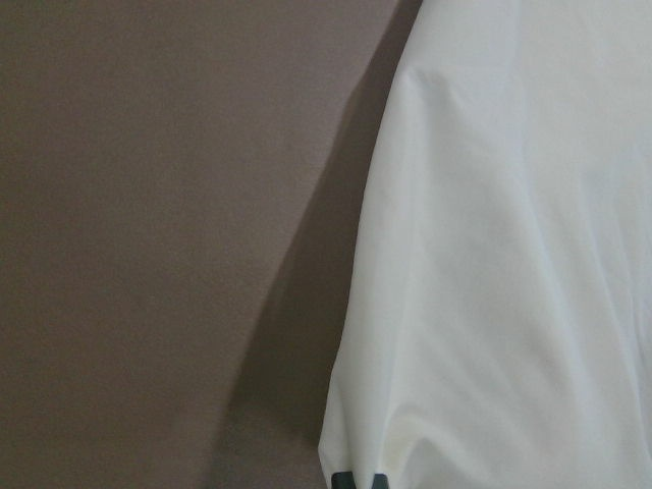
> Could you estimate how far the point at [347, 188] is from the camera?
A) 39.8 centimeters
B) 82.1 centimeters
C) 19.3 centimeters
C)
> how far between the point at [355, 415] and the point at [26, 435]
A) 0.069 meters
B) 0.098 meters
B)
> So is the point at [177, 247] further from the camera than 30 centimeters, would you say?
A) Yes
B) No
B)
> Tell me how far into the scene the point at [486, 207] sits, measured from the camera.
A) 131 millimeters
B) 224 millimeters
B)
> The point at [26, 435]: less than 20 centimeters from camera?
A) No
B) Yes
B)
